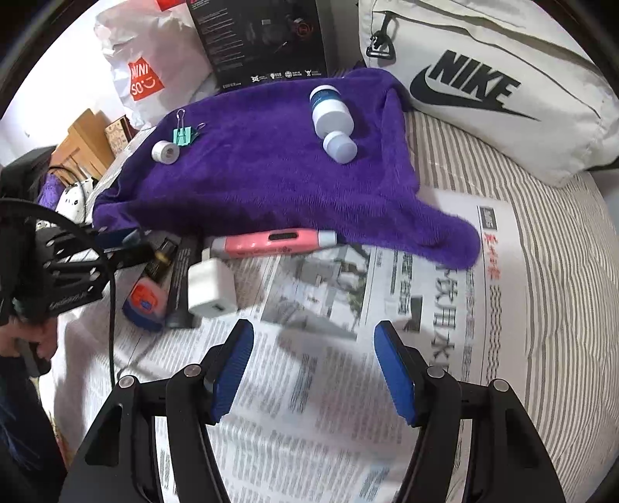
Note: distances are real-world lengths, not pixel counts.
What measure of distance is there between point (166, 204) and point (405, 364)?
0.193 metres

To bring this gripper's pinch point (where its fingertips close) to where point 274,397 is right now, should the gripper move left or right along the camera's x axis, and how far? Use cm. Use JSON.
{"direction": "left", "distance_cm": 2.4}

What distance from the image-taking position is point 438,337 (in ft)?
0.394

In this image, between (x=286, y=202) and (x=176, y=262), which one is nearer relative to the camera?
(x=286, y=202)

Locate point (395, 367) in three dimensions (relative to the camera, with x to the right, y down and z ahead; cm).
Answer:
(3.1, 4.0, 8.1)

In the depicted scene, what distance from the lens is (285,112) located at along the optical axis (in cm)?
24.9

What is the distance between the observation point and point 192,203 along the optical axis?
0.153 m

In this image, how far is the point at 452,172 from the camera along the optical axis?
177 millimetres

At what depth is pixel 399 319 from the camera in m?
0.130

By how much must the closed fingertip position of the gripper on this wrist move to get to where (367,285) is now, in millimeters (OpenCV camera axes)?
(32, -23, 15)

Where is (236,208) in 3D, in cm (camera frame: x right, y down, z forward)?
(-5.1, -3.6, 14.9)

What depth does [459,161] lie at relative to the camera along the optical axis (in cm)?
18.3

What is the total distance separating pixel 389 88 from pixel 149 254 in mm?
286

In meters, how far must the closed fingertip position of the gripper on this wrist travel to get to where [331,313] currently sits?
0.015

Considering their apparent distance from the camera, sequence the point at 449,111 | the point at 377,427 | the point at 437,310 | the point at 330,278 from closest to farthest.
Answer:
the point at 377,427 < the point at 437,310 < the point at 330,278 < the point at 449,111

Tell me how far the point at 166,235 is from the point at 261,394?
0.542 ft

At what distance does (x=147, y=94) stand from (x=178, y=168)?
0.785 ft

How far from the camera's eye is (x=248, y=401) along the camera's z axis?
11.8 cm

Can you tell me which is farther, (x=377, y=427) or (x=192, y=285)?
(x=192, y=285)

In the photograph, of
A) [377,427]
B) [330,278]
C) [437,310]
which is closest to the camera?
[377,427]

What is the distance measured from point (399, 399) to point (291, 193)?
0.119 meters

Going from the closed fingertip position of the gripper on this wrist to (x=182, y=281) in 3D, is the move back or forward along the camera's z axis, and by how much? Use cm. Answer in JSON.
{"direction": "forward", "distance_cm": 2.5}

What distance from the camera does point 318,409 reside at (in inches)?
4.41

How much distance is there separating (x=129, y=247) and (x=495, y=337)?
10.97 inches

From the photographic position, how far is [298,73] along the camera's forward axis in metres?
0.298

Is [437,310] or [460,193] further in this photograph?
[460,193]

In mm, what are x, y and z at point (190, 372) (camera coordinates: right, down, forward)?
(-44, 39, 70)
